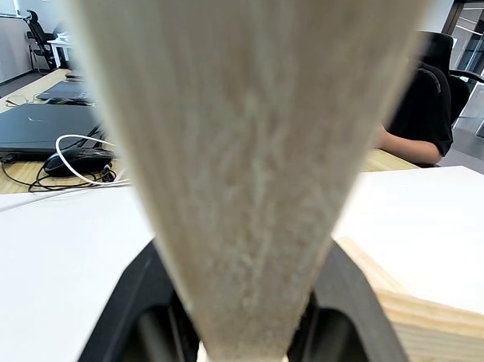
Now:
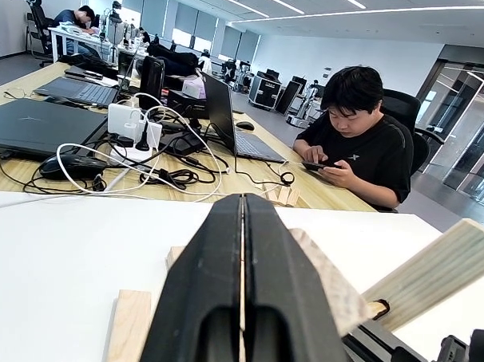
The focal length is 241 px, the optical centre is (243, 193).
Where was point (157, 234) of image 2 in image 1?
hidden
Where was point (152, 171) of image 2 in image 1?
hidden
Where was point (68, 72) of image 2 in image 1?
[69, 76]
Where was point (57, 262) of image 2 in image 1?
[67, 261]
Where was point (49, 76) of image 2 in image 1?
[50, 82]
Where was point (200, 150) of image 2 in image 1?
hidden
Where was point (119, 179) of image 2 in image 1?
[129, 167]
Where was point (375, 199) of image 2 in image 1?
[414, 156]
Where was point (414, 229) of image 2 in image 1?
[466, 182]
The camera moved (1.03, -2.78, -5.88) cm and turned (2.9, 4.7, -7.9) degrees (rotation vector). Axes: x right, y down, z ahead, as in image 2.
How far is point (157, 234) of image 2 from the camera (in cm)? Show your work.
Match in image 1: hidden, so can't triangulate
Estimated depth ≈ 40.3 cm
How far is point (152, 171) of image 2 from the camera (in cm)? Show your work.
Match in image 1: hidden, so can't triangulate
Estimated depth ≈ 55.7 cm
